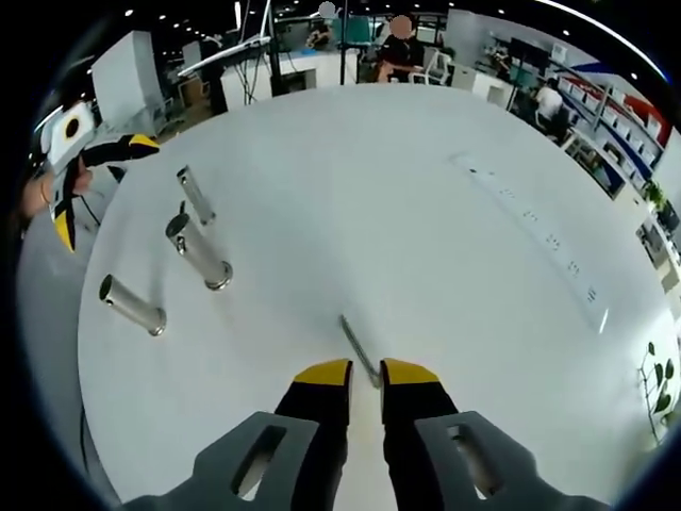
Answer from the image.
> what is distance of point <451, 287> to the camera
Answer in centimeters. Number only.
16.1
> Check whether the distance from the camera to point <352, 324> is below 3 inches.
No.
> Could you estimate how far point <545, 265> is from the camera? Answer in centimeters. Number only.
17.6
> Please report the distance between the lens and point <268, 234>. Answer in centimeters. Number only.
18.5
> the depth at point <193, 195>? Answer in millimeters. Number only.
154
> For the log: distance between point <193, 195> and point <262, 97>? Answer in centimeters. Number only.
190.6
